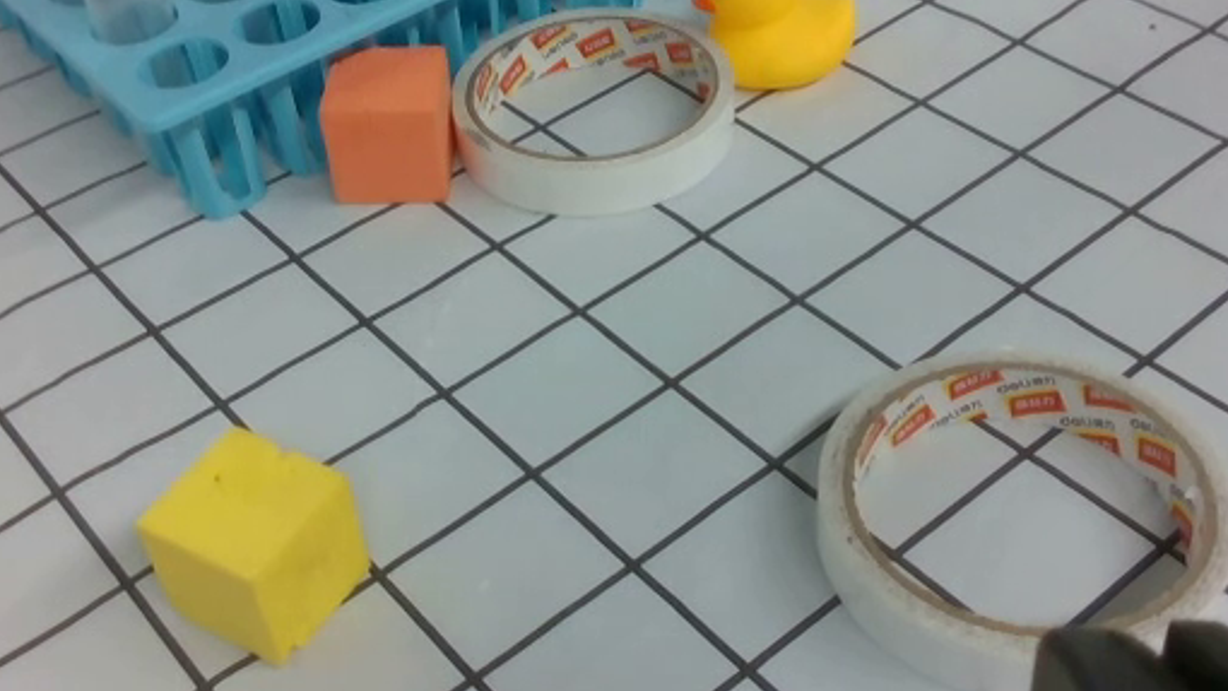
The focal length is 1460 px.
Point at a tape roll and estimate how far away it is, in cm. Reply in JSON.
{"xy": [579, 39], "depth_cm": 50.6}
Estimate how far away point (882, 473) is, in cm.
36.6
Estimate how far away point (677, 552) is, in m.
0.35
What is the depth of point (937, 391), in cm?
36.7
